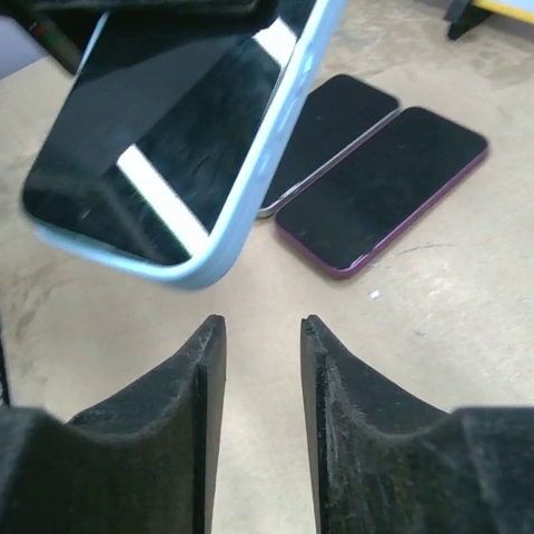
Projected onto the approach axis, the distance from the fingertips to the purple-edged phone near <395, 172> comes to 17.3 cm.
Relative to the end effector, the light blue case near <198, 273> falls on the left.
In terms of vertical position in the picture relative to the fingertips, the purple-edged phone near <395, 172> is further up.
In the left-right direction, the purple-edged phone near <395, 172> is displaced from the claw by 8.6 cm to the right.
